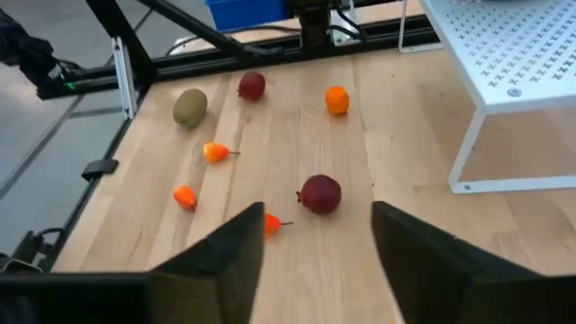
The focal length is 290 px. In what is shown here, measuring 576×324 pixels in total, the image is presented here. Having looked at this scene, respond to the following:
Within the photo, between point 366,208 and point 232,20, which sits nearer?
point 366,208

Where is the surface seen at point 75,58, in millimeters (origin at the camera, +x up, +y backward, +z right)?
(1014, -2776, -2066)

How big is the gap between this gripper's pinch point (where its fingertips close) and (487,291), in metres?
0.063

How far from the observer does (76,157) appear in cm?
182.6

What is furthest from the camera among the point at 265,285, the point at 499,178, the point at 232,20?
the point at 232,20

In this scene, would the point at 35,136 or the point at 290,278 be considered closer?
the point at 290,278

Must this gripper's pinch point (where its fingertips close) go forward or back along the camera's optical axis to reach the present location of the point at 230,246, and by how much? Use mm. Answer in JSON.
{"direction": "back", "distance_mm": 39}

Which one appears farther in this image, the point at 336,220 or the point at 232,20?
the point at 232,20

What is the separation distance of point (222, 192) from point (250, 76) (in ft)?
0.691

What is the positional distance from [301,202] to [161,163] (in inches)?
9.84

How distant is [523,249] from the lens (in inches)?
11.24

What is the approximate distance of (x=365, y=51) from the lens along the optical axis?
21.47 inches

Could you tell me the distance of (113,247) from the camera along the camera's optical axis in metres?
0.376

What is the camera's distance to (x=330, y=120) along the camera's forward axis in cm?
45.0

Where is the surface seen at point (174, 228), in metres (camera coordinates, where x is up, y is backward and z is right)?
(-0.083, -0.377, -0.150)

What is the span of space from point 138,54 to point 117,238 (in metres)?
0.374

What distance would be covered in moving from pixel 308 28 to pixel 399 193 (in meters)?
0.348

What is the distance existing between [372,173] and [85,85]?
646mm

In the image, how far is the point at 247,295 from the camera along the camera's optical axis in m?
0.079

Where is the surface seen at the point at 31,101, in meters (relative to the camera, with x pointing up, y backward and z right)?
(0.528, -2.419, -2.169)

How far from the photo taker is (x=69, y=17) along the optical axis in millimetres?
3475

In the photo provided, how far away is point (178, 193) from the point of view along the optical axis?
0.384 metres

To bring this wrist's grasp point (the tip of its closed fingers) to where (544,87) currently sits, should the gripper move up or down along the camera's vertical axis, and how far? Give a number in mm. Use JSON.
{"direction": "up", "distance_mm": 80}

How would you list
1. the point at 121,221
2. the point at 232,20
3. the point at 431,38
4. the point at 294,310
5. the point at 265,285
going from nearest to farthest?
the point at 294,310, the point at 265,285, the point at 121,221, the point at 431,38, the point at 232,20

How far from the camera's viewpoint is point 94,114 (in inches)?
82.83

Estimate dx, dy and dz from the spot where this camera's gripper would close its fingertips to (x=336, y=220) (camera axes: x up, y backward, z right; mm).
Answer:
(-48, -235, 45)

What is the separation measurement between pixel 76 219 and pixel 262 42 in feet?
1.489
